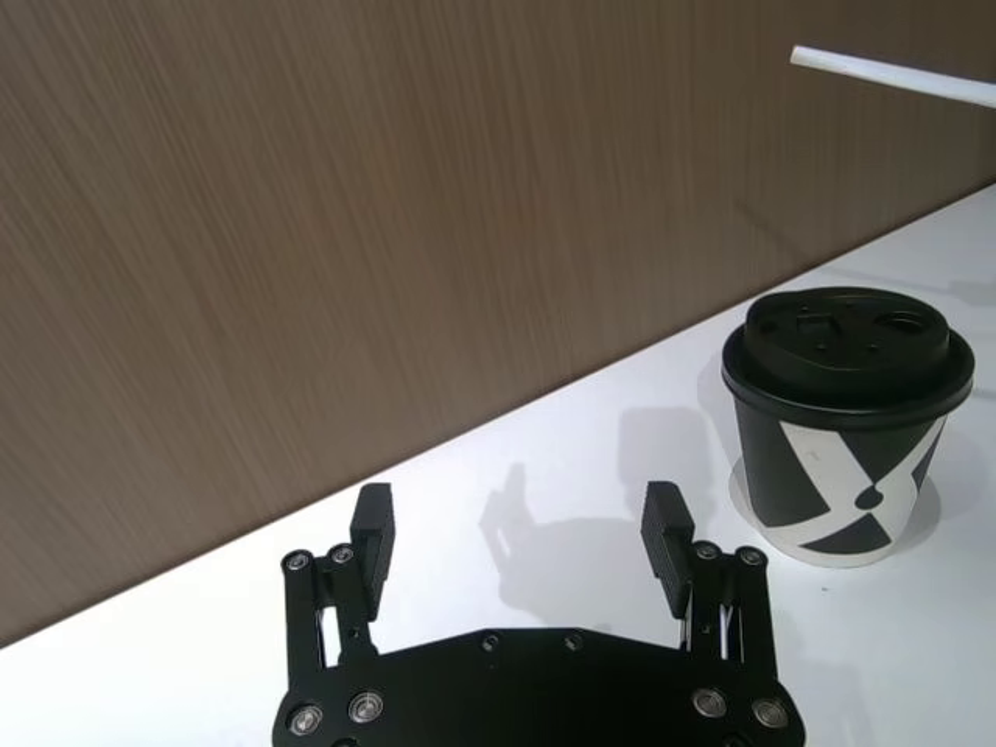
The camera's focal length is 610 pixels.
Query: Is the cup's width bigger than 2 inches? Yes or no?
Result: Yes
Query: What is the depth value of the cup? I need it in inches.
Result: 8.5 inches
